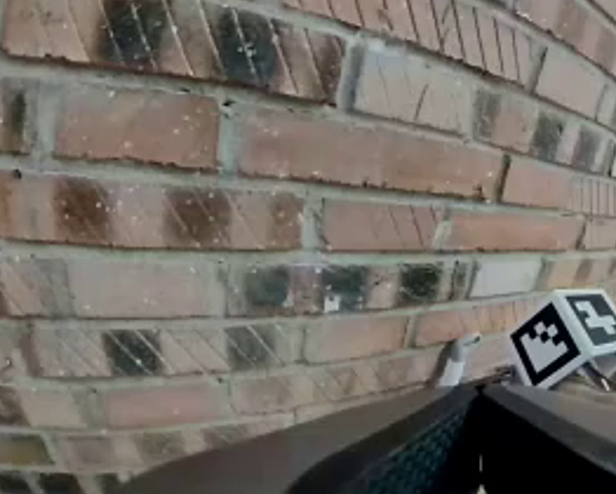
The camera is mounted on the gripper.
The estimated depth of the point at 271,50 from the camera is 237 millimeters.
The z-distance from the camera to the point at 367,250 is 322 millimeters.
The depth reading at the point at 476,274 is 366 millimeters.
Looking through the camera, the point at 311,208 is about 294 millimeters away.
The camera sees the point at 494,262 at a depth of 366 millimeters.
